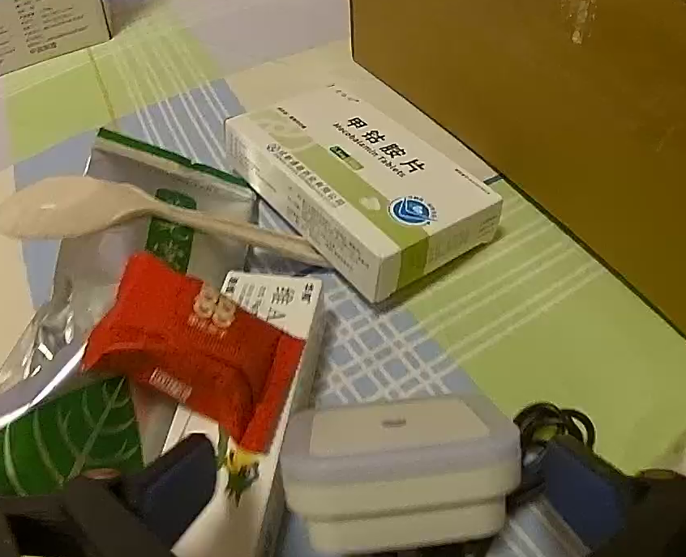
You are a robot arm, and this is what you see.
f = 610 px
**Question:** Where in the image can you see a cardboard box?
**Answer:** column 678, row 122

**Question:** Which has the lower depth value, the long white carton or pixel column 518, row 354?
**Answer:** Looks like the long white carton.

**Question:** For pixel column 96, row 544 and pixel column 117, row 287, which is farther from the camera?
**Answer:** I'd go with pixel column 117, row 287.

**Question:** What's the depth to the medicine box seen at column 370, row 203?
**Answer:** Looks like 9.3 inches.

